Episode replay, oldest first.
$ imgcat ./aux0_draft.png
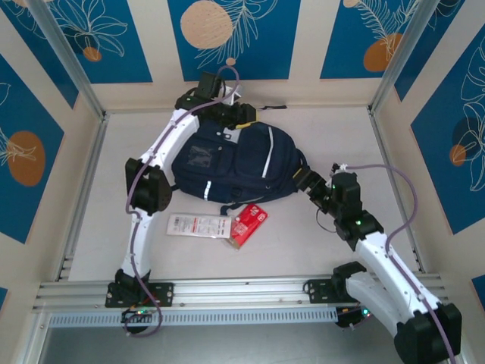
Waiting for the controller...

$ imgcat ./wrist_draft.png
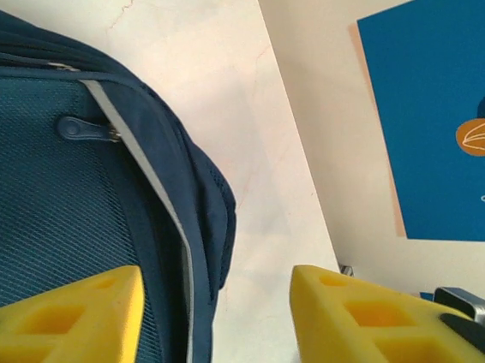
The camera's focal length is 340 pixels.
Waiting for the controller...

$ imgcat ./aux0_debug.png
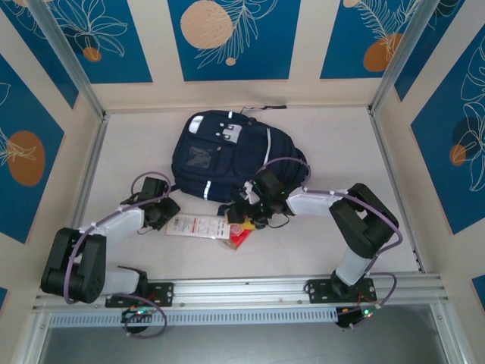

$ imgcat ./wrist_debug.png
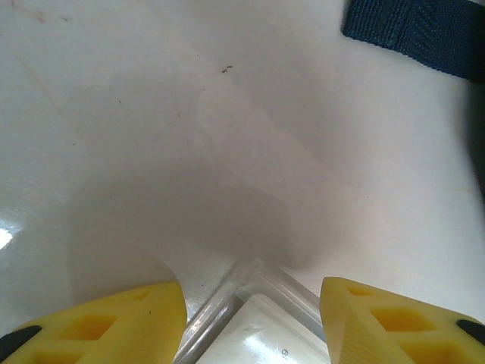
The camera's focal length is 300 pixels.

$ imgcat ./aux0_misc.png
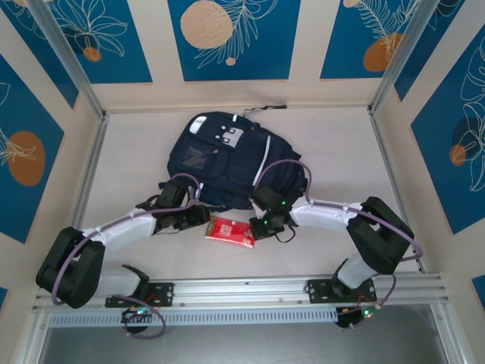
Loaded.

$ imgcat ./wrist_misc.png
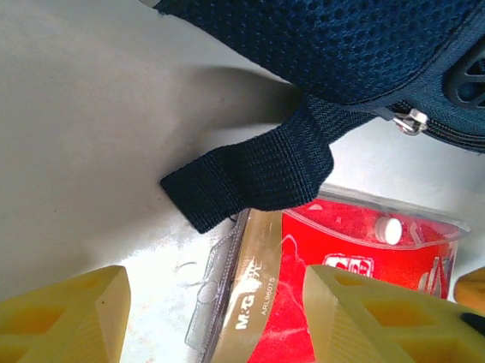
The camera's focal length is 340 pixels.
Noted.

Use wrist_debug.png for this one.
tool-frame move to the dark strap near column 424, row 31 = right 5.6 cm, up 7.4 cm, forward 3.6 cm
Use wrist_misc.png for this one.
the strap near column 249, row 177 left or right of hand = right
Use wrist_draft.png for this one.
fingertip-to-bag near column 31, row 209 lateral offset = left 9.9 cm
